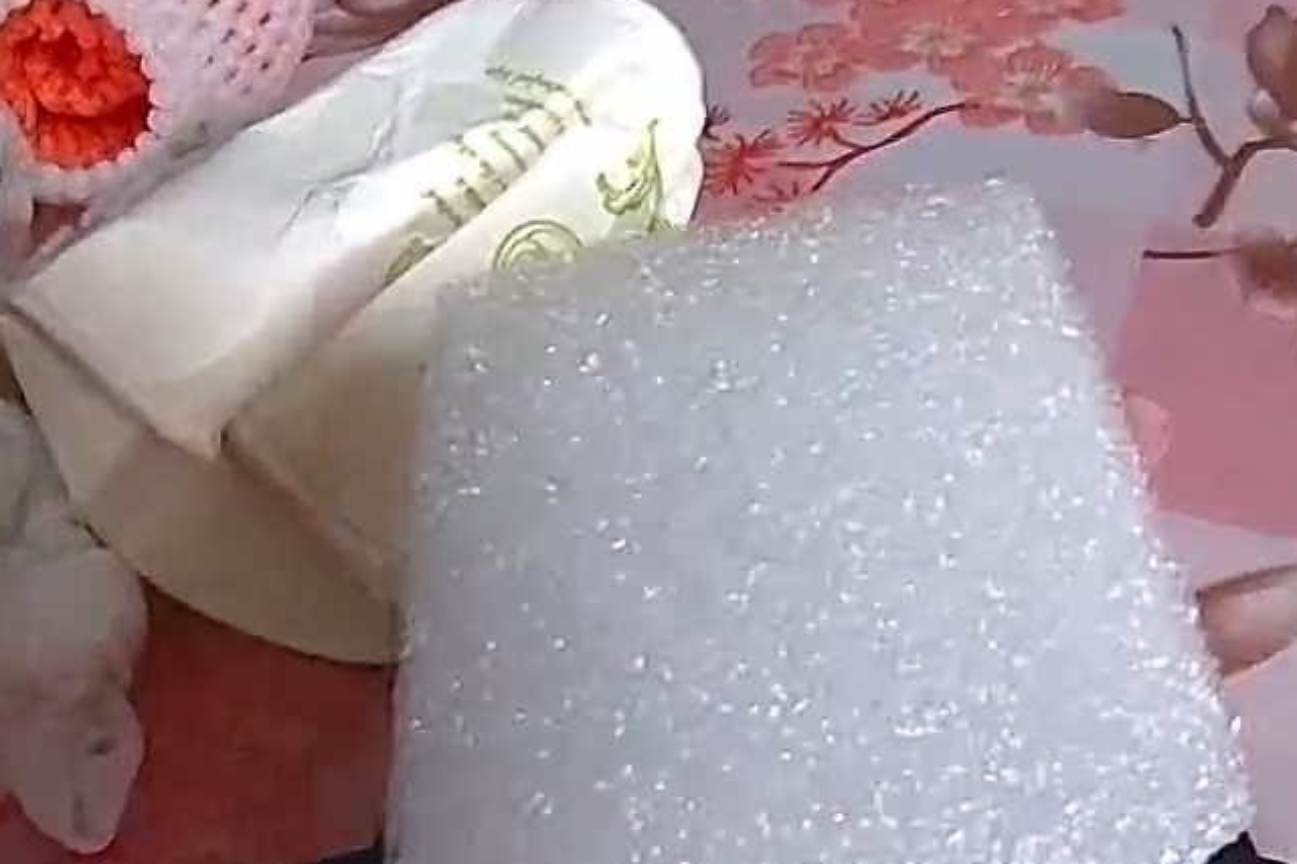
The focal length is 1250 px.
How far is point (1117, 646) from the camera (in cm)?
8.6
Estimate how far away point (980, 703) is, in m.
0.085
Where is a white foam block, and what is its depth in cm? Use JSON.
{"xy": [786, 614], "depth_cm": 9.0}
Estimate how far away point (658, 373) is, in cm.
10.5
